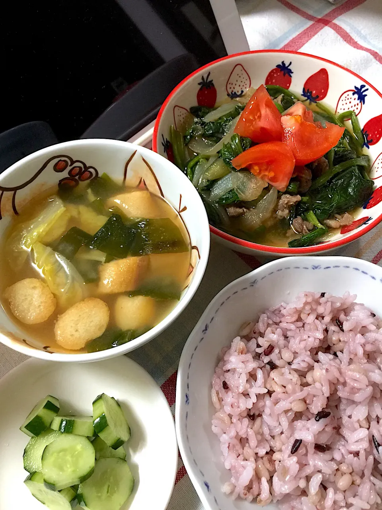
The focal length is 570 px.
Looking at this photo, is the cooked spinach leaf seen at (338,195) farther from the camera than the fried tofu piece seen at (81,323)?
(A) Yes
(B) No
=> (A) Yes
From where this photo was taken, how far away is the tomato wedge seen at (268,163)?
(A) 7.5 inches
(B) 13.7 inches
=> (B) 13.7 inches
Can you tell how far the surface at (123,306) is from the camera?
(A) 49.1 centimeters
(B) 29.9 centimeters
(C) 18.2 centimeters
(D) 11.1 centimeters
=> (B) 29.9 centimeters
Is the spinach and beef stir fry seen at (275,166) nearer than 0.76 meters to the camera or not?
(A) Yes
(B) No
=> (A) Yes
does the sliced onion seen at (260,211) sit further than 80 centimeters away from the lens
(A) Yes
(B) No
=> (B) No
